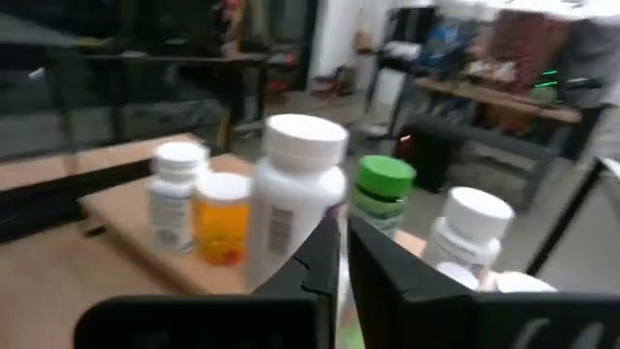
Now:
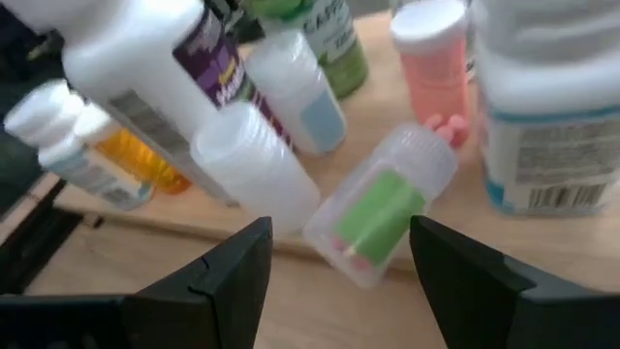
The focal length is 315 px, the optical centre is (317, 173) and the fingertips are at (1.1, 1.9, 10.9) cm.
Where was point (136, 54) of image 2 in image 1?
[310, 199]
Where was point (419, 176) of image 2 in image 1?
out of view
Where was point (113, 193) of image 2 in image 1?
[167, 233]
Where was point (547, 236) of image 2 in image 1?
out of view
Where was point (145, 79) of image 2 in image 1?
[303, 212]
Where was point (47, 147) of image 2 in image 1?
[165, 180]
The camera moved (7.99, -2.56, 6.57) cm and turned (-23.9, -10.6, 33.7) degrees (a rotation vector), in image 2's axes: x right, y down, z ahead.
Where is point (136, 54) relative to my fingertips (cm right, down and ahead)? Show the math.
Match in image 1: (310, 199)
Lens distortion: small
With the camera's turn undone = (310, 199) rotated by (23.9, 10.6, -33.7) degrees = (344, 52)
Parallax in x = 344 - 136 = 208 px
Pixels from centre = 344 - 317 = 27 px
Depth = (focal length * move right - pixels from centre * move ahead) / parallax = (315 * 7.99 - 27 * 6.57) / 208 = (2516.85 - 177.39) / 208 = 2339.46 / 208 = 11.2 cm
Right of the camera = (x - centre x) * depth / focal length = (136 - 317) * 11.2 / 315 = -6.4 cm
Down from the camera = (y - centre y) * depth / focal length = (54 - 173) * 11.2 / 315 = -4.2 cm
Offset = (right, down, depth) - fingertips = (-6.4, -4.2, 11.2) - (1.1, 1.9, 10.9) = (-7.5, -6.1, 0.3) cm
Between the fingers? no
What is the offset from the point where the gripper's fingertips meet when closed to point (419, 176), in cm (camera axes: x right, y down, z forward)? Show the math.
Match in image 1: out of view, so can't triangulate
Depth by eye ~ 11.4 cm
Right of the camera = (x - centre x) * depth / focal length = (419 - 317) * 11.4 / 315 = 3.7 cm
Down from the camera = (y - centre y) * depth / focal length = (176 - 173) * 11.4 / 315 = 0.1 cm
Offset = (right, down, depth) - fingertips = (3.7, 0.1, 11.4) - (1.1, 1.9, 10.9) = (2.6, -1.8, 0.5) cm
Between the fingers? maybe
